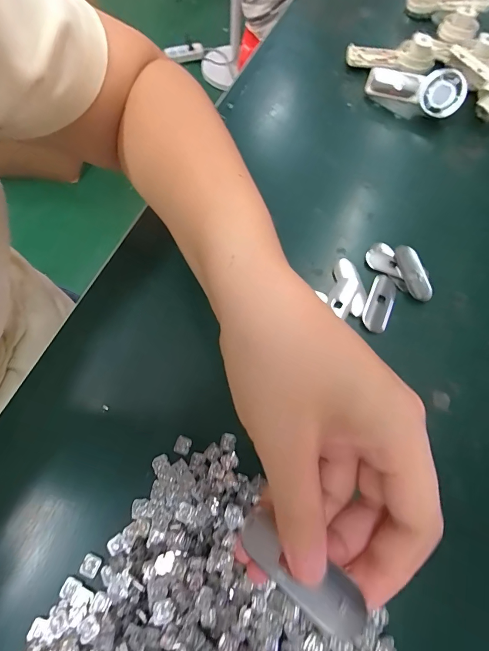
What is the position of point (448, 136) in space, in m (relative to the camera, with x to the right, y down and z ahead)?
(0.214, -0.199, 0.361)

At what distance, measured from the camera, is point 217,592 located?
0.634ft

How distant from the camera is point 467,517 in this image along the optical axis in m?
0.214

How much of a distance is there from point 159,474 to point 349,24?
57.6 centimetres

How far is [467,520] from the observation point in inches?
8.41

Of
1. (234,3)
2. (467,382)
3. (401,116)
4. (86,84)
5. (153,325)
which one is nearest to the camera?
(86,84)

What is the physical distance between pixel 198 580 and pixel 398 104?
46.4 cm

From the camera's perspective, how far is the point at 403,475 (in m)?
0.116

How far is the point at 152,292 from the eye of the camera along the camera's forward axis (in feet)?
1.008

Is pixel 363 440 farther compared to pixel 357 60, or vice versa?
pixel 357 60

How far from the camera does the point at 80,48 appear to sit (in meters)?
0.197

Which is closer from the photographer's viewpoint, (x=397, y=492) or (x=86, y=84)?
(x=397, y=492)

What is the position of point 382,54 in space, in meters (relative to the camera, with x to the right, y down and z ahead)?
(0.156, -0.307, 0.388)

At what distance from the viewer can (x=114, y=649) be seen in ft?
0.594

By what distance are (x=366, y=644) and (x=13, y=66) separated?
356mm

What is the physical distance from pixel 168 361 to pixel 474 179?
37.0 centimetres

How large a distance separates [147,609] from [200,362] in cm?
18.2

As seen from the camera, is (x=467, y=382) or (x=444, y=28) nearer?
(x=467, y=382)

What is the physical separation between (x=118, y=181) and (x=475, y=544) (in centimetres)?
125.7

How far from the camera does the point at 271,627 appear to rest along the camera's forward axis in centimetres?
18.9

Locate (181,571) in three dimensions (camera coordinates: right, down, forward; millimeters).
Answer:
(-36, 141, 196)

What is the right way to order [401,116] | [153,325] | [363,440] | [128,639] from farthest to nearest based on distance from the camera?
[401,116], [153,325], [128,639], [363,440]

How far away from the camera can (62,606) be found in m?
0.191
